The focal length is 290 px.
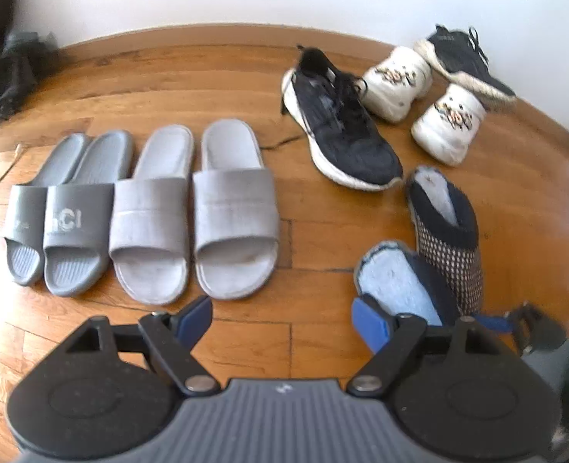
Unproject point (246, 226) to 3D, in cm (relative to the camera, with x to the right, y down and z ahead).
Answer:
(-4.0, -0.5, 29.3)

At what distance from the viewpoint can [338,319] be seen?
303 mm

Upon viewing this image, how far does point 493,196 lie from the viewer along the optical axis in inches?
16.51

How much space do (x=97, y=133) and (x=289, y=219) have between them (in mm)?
359

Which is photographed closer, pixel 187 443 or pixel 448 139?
pixel 187 443

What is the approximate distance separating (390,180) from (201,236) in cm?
23.3

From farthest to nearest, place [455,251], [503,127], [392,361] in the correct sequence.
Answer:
[503,127], [455,251], [392,361]

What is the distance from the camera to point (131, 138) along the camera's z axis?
36.7 cm

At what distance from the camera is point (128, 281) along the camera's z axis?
0.926ft

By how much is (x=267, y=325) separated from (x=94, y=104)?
0.50m

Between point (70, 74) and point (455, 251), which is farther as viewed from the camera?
point (70, 74)

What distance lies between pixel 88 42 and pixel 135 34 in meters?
0.13

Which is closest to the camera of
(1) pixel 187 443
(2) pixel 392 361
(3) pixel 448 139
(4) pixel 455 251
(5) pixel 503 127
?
(1) pixel 187 443

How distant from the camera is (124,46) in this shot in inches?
18.91

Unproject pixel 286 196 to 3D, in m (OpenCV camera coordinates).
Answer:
(0.002, -0.045, 0.363)

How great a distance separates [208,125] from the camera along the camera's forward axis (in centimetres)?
40.8

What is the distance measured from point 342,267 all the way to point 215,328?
161mm

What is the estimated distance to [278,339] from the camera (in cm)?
28.9

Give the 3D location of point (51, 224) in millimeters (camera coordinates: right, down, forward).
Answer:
(-287, -10, 262)

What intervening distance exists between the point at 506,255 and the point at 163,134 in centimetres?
58.1

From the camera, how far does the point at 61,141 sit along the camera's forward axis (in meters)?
0.35

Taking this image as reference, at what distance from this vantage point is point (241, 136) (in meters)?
0.38

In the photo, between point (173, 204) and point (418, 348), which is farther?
point (173, 204)
